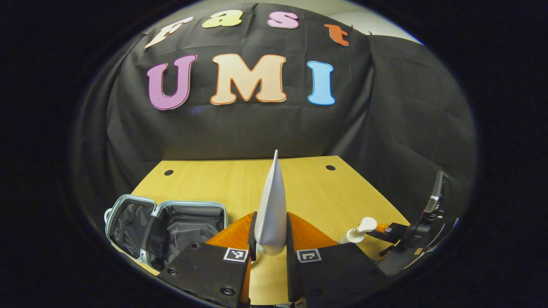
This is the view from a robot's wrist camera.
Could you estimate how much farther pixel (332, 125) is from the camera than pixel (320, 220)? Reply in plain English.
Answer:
It's 357 mm farther away.
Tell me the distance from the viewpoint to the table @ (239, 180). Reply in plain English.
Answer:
Approximately 554 mm.
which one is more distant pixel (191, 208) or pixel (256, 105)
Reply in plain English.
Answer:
Pixel (256, 105) is the more distant one.
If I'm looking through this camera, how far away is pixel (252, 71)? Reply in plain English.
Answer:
Pixel (252, 71) sits about 487 mm away.
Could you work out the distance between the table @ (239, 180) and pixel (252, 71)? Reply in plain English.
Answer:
The distance is about 542 mm.
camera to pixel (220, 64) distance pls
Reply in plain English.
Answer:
Maybe 431 mm.
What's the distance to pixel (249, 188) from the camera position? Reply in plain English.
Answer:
I'd estimate 510 mm.
